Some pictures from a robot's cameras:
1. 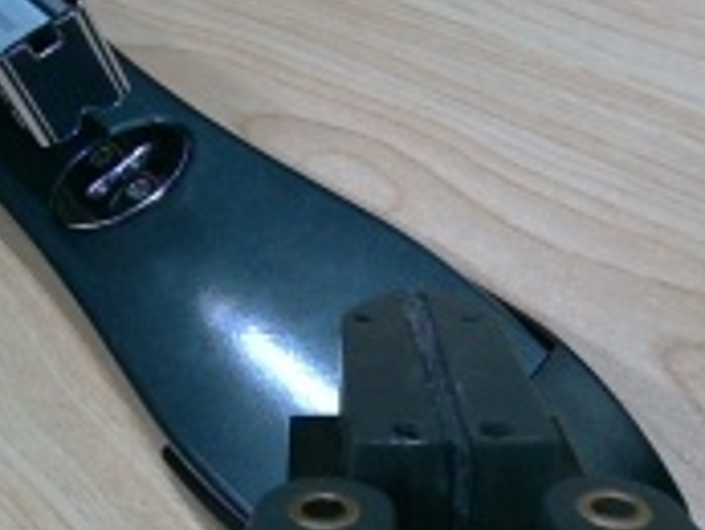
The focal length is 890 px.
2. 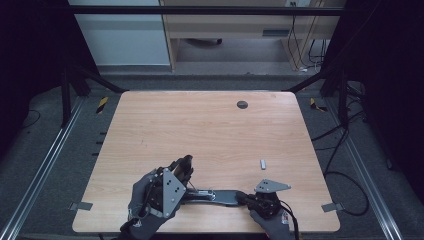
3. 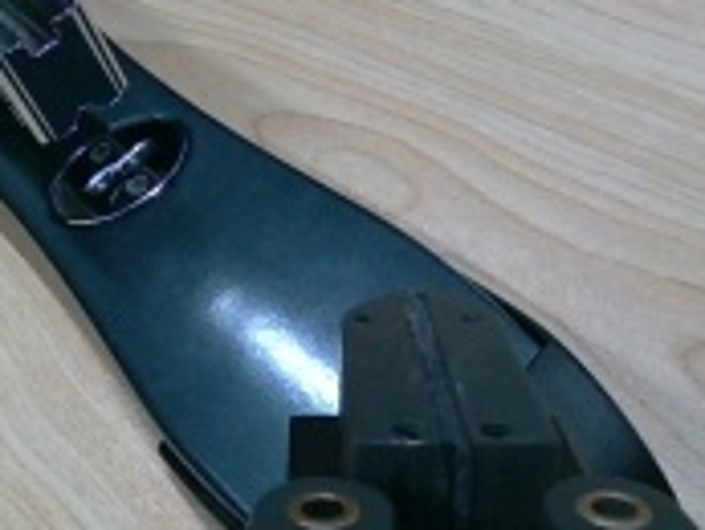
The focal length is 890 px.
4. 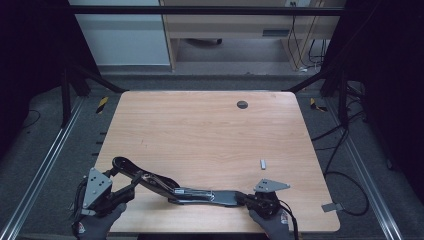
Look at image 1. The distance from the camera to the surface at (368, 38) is one hundred ninety-five millimetres.
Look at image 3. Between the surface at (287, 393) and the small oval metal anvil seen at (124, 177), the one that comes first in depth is the surface at (287, 393).
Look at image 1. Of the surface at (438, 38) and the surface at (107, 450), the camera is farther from the surface at (438, 38).
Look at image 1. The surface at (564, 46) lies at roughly one hundred seventy-seven millimetres from the camera.
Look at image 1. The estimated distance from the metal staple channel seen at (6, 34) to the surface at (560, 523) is one hundred seventeen millimetres.
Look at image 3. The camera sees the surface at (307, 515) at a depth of sixty-nine millimetres.
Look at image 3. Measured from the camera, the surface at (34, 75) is one hundred forty millimetres away.
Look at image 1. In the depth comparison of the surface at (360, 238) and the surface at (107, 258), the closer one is the surface at (360, 238).
